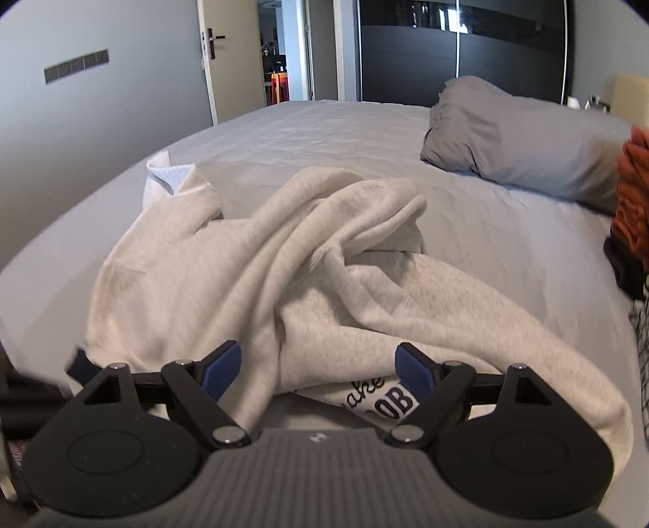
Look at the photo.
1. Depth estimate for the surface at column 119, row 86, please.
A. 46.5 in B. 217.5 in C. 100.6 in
A
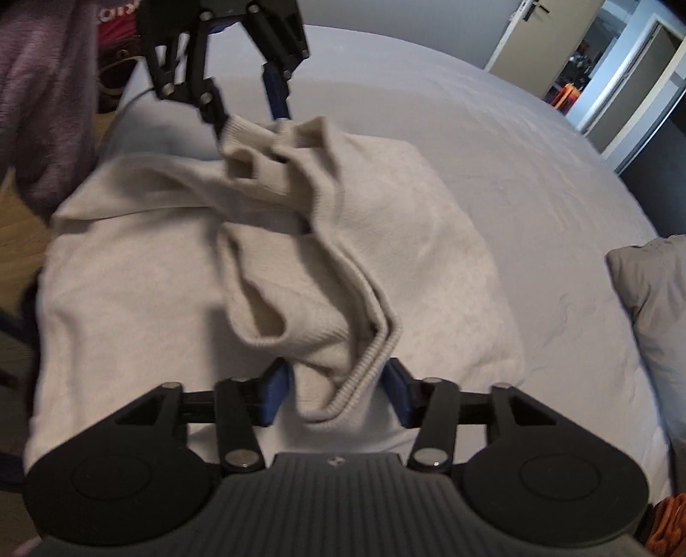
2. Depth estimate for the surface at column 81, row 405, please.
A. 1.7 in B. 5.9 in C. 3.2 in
B
